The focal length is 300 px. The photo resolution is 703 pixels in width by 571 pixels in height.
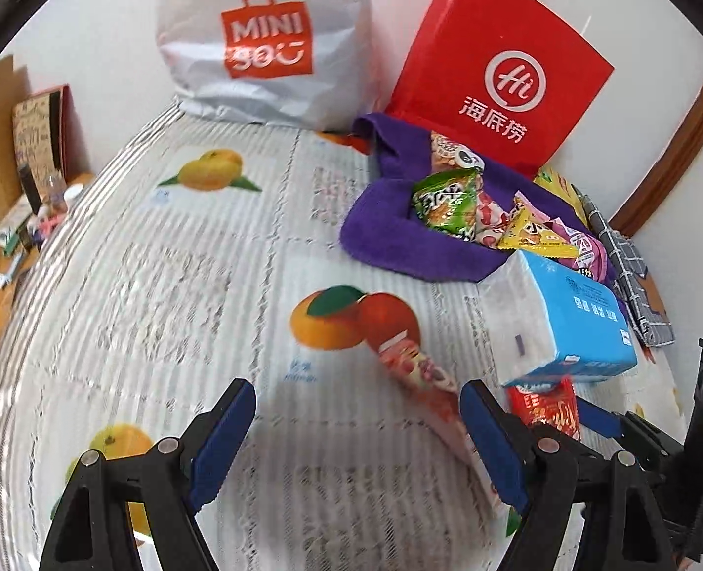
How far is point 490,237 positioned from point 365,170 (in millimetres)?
139

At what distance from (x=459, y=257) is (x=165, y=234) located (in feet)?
0.672

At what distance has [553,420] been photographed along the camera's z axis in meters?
0.154

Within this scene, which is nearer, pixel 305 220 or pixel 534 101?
pixel 305 220

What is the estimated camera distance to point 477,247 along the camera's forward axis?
0.207 metres

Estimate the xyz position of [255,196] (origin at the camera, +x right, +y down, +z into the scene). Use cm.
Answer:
(-7.5, -7.0, 22.2)

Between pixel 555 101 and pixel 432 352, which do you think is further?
pixel 555 101

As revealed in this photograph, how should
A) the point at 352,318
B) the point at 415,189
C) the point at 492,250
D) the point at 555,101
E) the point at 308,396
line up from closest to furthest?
the point at 308,396, the point at 352,318, the point at 492,250, the point at 415,189, the point at 555,101

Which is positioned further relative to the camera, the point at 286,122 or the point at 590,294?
the point at 286,122

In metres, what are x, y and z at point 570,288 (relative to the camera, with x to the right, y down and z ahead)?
(0.160, 0.000, 0.180)

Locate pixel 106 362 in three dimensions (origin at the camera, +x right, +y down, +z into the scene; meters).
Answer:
(-0.130, 0.038, 0.118)

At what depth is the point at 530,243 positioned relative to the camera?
20.6 cm

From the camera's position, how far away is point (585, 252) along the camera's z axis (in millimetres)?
246

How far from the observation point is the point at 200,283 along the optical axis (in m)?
0.165

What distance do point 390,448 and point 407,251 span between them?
0.408 feet

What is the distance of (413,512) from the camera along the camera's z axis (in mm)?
119

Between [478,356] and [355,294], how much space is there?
0.319 ft

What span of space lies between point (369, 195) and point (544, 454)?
186 millimetres

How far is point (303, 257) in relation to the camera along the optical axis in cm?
20.0

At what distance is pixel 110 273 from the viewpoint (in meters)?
0.147

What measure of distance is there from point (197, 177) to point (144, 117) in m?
0.301

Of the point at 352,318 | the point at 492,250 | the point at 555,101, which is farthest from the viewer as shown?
the point at 555,101

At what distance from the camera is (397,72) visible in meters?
0.367
